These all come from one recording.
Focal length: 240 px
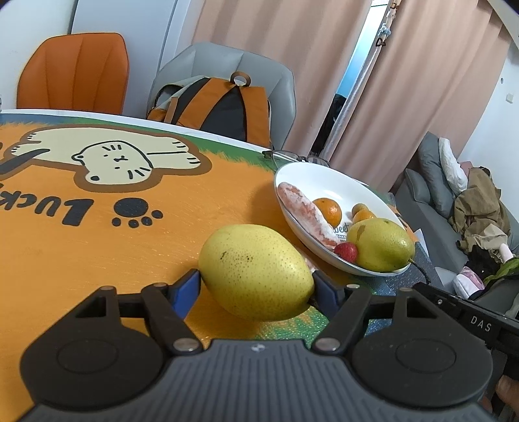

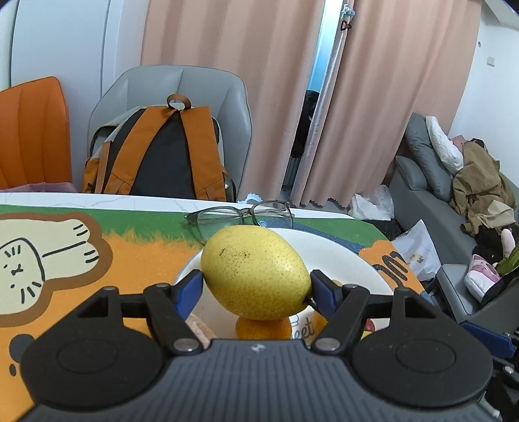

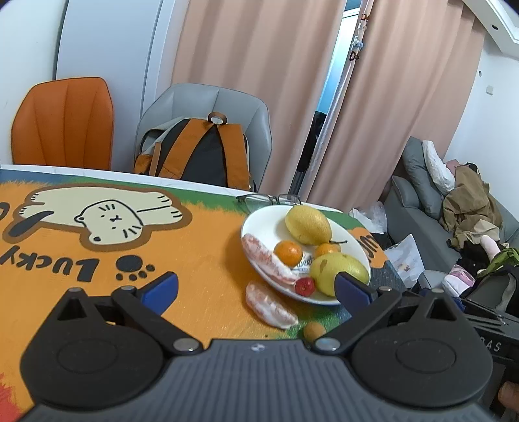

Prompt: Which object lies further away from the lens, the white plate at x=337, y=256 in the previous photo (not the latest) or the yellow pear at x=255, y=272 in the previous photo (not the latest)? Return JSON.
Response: {"value": "white plate"}

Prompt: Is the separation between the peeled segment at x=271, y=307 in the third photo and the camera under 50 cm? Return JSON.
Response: {"value": true}

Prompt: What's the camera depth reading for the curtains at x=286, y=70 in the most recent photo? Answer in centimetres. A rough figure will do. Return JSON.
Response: {"value_cm": 127}

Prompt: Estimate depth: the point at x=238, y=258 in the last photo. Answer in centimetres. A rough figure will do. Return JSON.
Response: {"value_cm": 35}

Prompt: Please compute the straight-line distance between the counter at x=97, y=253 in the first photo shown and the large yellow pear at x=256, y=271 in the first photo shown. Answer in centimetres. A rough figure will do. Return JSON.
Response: {"value_cm": 14}

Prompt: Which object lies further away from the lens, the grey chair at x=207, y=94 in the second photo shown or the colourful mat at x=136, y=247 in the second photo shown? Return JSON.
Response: {"value": "grey chair"}

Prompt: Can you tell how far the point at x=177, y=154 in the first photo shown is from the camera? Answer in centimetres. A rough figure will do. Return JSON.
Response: {"value_cm": 33}

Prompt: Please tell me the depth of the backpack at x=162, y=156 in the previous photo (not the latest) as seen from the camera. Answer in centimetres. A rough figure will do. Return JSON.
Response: {"value_cm": 50}

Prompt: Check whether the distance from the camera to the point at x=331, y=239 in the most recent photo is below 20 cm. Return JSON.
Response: {"value": false}

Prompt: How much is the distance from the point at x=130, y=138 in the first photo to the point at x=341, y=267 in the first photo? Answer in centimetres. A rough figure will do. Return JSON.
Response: {"value_cm": 35}

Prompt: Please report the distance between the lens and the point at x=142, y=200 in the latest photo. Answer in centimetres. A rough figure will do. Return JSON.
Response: {"value_cm": 40}

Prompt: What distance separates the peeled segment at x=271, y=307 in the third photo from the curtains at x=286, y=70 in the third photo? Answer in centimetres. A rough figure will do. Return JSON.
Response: {"value_cm": 142}

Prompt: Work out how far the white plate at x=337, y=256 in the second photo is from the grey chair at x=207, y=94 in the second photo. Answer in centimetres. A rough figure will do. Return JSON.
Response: {"value_cm": 55}

